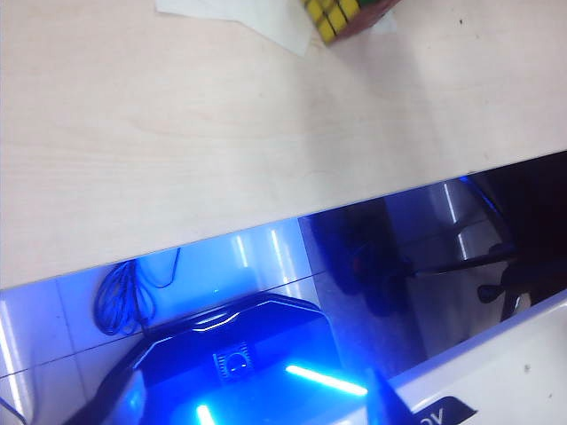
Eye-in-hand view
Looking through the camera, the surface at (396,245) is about 47 in away.
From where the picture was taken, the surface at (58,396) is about 33 in away.
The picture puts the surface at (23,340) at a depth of 32 in.
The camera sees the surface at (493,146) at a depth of 16 in.
